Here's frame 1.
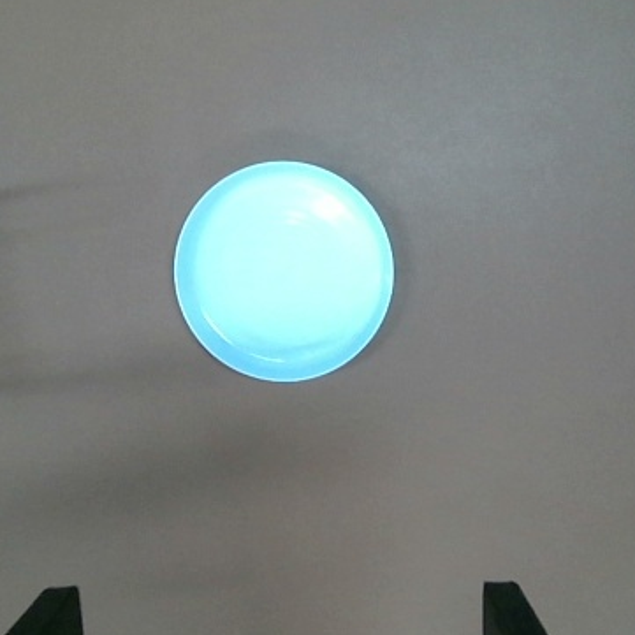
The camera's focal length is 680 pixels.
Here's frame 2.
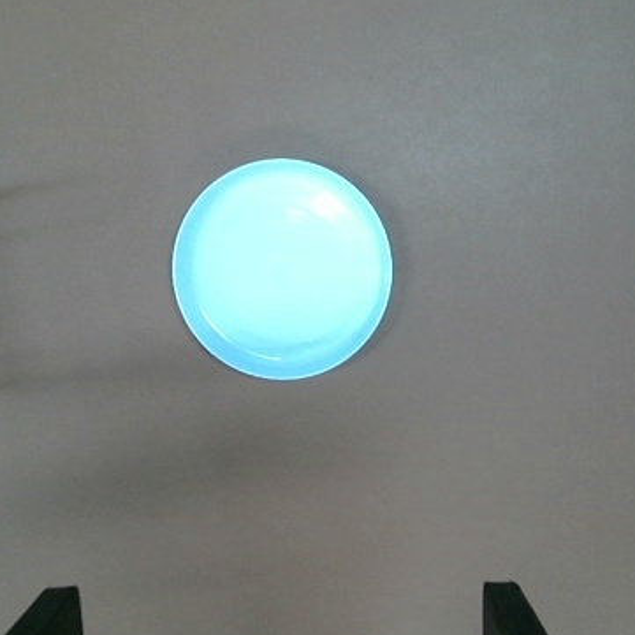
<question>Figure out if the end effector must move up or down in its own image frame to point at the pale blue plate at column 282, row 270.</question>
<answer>up</answer>
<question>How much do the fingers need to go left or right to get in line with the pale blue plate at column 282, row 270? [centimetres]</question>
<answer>left by 2.5</answer>
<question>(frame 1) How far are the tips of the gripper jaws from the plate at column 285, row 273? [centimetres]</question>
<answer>44.5</answer>
